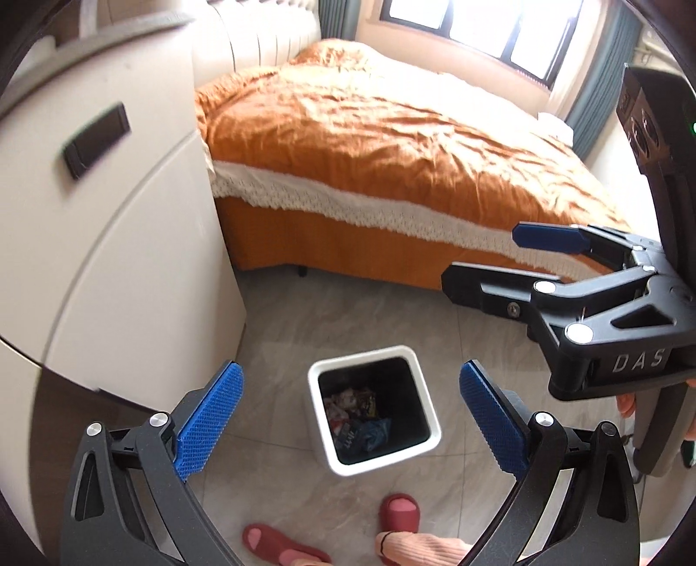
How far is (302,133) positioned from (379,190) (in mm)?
196

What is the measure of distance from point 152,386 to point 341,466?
307mm

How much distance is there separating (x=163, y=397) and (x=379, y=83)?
114.3 centimetres

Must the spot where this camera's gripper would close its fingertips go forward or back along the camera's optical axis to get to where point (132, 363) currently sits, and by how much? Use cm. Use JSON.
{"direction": "forward", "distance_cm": 8.9}

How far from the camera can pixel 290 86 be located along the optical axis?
0.627 m

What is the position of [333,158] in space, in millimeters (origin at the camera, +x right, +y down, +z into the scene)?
(-30, -258, 474)

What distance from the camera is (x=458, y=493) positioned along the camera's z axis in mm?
579

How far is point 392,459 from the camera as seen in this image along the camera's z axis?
1.248 ft

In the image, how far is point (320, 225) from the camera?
612mm

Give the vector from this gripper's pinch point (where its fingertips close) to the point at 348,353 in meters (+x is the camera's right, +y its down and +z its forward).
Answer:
(-0.001, 0.149, 0.653)

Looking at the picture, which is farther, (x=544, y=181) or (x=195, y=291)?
(x=544, y=181)

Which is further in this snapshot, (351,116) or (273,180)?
(351,116)

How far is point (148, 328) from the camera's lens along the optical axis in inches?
9.86

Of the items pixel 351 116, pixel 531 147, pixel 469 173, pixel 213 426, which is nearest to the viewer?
pixel 213 426

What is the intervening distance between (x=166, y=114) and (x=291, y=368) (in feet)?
2.227

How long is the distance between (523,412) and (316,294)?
824mm

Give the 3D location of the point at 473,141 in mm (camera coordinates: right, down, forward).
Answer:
(364, -435, 629)

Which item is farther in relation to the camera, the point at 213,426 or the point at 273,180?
the point at 273,180

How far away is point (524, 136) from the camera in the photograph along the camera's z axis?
2.826ft

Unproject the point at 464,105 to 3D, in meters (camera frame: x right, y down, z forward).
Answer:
(0.507, -0.816, 0.884)

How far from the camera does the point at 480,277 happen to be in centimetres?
9.5

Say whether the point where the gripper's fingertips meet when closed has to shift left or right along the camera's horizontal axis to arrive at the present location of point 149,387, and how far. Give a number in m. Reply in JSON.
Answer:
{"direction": "left", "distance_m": 0.250}

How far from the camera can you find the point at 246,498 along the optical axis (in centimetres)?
50.6

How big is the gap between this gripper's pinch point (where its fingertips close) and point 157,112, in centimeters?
29.4

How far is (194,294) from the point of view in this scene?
371 millimetres

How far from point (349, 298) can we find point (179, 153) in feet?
2.308

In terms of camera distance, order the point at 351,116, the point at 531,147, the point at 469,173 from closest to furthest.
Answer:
the point at 469,173 → the point at 351,116 → the point at 531,147
